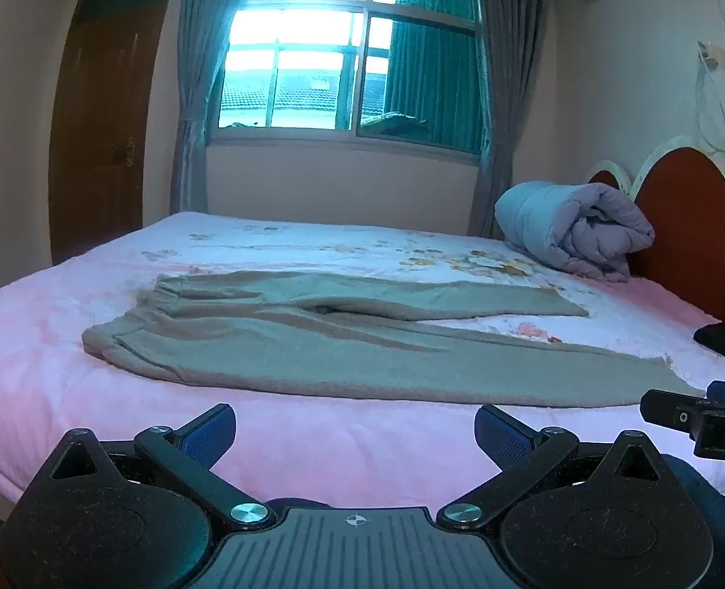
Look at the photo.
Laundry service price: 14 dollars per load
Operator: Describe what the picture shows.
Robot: A robot gripper faces a bed with a pair of grey-green trousers laid out on a pink and white floral cover, with a rolled quilt by the headboard and a curtained window behind.
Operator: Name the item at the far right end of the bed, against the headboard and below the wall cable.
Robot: A rolled-up quilt
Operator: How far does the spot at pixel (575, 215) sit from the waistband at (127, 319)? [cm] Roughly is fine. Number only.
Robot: 122
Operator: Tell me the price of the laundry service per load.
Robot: 14 dollars
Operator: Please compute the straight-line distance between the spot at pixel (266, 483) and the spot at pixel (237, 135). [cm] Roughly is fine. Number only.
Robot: 199
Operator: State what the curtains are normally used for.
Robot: Covering a window to block light
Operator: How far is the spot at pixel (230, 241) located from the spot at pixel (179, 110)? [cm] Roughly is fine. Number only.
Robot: 116
